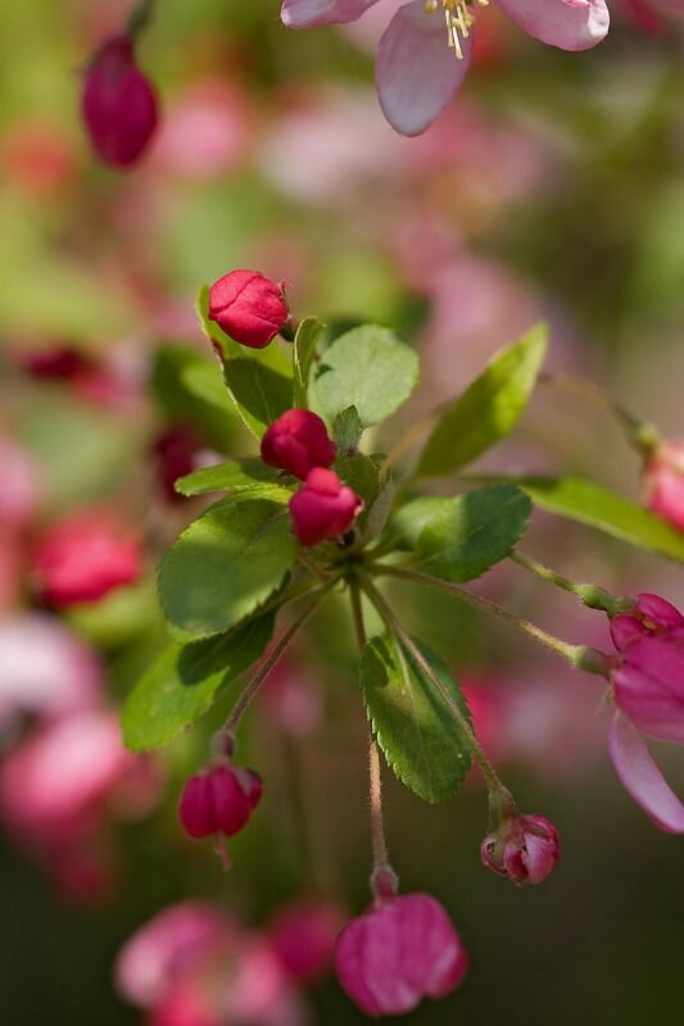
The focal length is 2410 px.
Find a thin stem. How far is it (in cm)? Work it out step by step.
Pixel: (375, 779)
Edge pixels: (354, 579), (385, 899)
Size in the image = sqrt((385 - 354)**2 + (899 - 579)**2) = 321 px
Physical size ~ 3.4 cm
Distance from the camera = focal length * physical size / size in the image = 2410 * 3.4 / 321 = 25.5 cm
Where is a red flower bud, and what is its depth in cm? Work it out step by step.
Pixel: (118, 104)
Edge pixels: (114, 37), (123, 167)
Size in the image = sqrt((123 - 114)**2 + (167 - 37)**2) = 130 px
Physical size ~ 1.6 cm
Distance from the camera = focal length * physical size / size in the image = 2410 * 1.6 / 130 = 29.7 cm
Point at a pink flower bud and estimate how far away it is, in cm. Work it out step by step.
Pixel: (399, 956)
Edge pixels: (340, 983), (454, 930)
Size in the image = sqrt((454 - 340)**2 + (983 - 930)**2) = 126 px
Physical size ~ 1.3 cm
Distance from the camera = focal length * physical size / size in the image = 2410 * 1.3 / 126 = 24.9 cm
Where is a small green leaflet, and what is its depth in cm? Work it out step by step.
Pixel: (415, 718)
Edge pixels: (380, 636), (448, 797)
Size in the image = sqrt((448 - 380)**2 + (797 - 636)**2) = 175 px
Physical size ~ 1.8 cm
Distance from the camera = focal length * physical size / size in the image = 2410 * 1.8 / 175 = 24.8 cm
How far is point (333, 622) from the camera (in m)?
0.323
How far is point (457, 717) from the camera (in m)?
0.249
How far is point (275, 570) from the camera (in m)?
0.245
